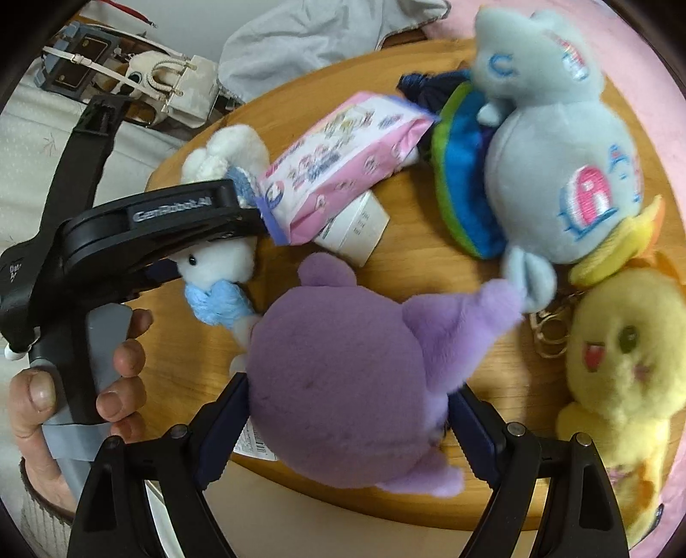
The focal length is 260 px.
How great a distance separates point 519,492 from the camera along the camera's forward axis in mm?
43

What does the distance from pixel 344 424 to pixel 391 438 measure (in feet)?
0.060

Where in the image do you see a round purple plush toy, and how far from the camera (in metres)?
(343, 386), 0.092 metres

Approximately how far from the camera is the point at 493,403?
5.18 inches

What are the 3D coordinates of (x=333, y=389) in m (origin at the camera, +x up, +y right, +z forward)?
(-0.032, -0.005, 0.093)

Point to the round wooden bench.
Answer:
(407, 223)

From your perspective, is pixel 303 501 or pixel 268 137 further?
pixel 268 137

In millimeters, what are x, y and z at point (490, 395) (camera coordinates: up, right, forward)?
(-55, 84, 133)

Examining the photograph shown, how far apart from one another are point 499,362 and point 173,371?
1.114 feet

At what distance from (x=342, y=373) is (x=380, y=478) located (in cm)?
4.8

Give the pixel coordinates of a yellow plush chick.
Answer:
(621, 374)

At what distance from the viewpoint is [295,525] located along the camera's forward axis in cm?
13.4

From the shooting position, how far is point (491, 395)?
0.132 meters

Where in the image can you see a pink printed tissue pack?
[343,163]

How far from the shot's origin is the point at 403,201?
166 mm

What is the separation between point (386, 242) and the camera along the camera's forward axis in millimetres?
171

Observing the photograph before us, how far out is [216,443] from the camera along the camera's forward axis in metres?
0.072

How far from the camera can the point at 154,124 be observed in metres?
0.447

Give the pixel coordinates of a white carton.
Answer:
[355,228]

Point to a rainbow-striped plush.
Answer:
(462, 180)

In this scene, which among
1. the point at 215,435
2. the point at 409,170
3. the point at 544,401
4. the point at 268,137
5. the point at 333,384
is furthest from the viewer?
the point at 268,137

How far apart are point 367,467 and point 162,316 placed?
33.0cm

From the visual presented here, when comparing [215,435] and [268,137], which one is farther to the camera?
[268,137]
